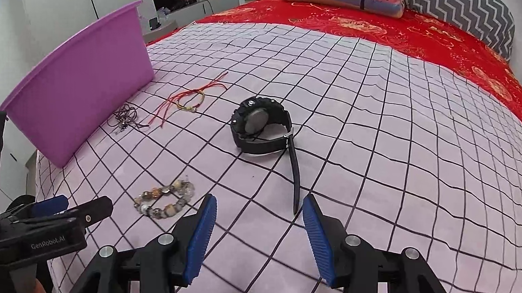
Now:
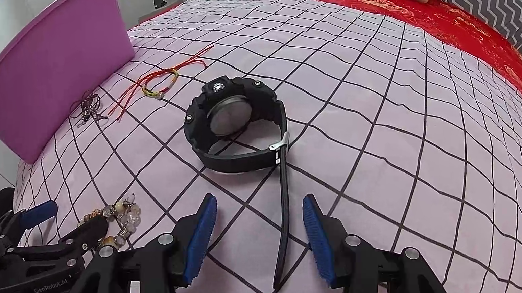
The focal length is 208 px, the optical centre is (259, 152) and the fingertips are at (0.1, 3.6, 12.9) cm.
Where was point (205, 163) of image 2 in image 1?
[242, 149]
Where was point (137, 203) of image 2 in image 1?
[191, 182]
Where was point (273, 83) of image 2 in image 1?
[278, 100]
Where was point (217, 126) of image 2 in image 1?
[247, 128]
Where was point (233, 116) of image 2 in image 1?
[255, 122]
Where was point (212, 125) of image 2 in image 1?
[246, 127]
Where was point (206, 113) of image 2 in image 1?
[244, 118]
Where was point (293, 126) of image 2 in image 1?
[294, 126]
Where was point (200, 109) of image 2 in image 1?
[240, 116]
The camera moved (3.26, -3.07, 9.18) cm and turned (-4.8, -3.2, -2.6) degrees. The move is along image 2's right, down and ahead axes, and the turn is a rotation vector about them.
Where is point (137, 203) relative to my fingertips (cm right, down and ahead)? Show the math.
Same point in image 1: (191, 182)
Lens distortion: too large to triangulate
Depth: about 13.9 cm
Right of the camera: about -9.5 cm
Down from the camera: about 4.0 cm
From the fingertips = (right, down, depth) - fingertips = (-9.5, 4.0, 13.9) - (0.1, 3.6, 12.9) = (-9.6, 0.4, 1.0) cm
Between the fingers? no
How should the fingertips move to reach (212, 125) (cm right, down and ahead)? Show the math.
Same point in image 1: (246, 127)
Lens distortion: small
Without the rotation = (246, 127) rotated by (4.8, 3.2, 2.6) degrees = (259, 109)
Shift in x = 259 - 212 = 47 px
Pixels from centre = 259 - 259 = 0 px
Depth = (focal length * move right - pixels from centre * move ahead) / shift = (208 * 3.26 - 0 * 9.18) / 47 = (678.08 - 0) / 47 = 678.08 / 47 = 14.4 cm
Right of the camera = (x - centre x) * depth / focal length = (212 - 259) * 14.4 / 208 = -3.3 cm
Down from the camera = (y - centre y) * depth / focal length = (125 - 152) * 14.4 / 208 = -1.9 cm
From the fingertips = (right, down, depth) - fingertips = (-3.3, -1.9, 14.4) - (0.1, 3.6, 12.9) = (-3.4, -5.5, 1.5) cm
Between the fingers? no
